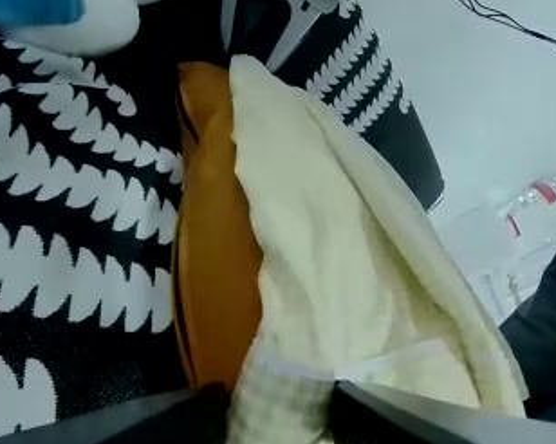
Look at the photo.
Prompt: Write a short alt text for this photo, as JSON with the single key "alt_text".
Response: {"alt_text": "Pale yellow cloth and an orange-brown item on a black and white patterned surface, seen from a gripper camera"}

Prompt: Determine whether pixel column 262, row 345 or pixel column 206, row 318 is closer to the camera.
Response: pixel column 262, row 345

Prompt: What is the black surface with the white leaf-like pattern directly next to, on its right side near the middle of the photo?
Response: An orange-brown item

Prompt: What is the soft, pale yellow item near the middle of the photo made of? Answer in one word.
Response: Fabric

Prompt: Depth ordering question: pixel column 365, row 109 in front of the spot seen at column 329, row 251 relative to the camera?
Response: No.

